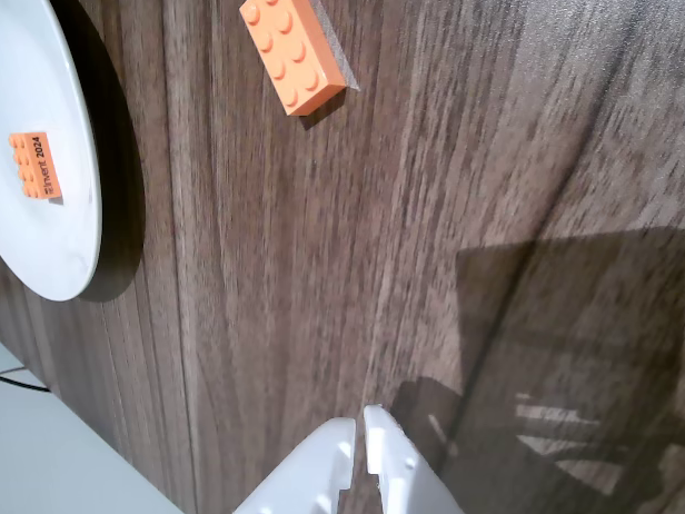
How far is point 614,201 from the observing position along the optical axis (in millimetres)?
95

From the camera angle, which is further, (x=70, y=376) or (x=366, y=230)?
(x=70, y=376)

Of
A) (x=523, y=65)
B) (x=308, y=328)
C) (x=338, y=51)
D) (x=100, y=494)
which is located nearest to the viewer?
(x=523, y=65)

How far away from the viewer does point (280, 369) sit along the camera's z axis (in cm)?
17.0

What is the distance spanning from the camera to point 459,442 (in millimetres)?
132

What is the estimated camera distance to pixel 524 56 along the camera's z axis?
9.7 cm

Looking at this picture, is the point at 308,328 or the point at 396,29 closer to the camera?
the point at 396,29

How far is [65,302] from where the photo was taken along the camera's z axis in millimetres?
277

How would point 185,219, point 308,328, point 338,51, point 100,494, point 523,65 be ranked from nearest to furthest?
1. point 523,65
2. point 338,51
3. point 308,328
4. point 185,219
5. point 100,494

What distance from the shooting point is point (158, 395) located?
239mm

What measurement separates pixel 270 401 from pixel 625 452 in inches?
5.26

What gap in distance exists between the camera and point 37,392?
36.5 cm

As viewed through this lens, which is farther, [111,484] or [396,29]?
[111,484]

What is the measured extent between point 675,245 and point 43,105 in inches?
10.38

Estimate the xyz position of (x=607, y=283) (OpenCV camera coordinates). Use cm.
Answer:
(6.4, 0.7, 9.9)

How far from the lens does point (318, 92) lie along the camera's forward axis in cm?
11.6

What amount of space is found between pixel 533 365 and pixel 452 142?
6.7cm

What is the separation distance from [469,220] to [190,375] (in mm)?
176

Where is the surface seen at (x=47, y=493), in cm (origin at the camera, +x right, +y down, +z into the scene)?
(-23.9, 19.2, 28.5)

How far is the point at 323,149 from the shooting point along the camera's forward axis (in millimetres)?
131

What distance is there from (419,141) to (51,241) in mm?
230

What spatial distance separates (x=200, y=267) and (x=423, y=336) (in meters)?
0.110

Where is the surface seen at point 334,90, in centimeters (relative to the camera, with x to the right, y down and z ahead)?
(-0.3, -5.0, 12.0)
